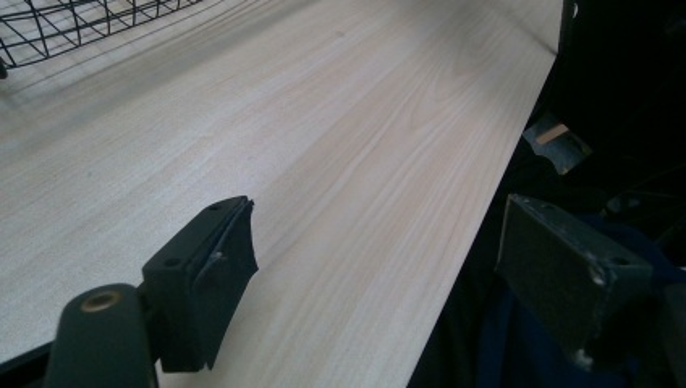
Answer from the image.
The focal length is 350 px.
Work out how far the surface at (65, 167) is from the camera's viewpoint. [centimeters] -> The surface at (65, 167) sits about 13.9 cm away.
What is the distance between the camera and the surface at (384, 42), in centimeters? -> Looks like 25.7 cm.
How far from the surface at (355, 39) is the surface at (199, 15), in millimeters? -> approx 101 mm
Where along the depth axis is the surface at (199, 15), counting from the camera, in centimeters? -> It's 19.7 cm away.
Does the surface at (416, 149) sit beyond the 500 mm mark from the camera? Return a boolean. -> False
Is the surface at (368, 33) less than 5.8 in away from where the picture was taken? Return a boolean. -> False
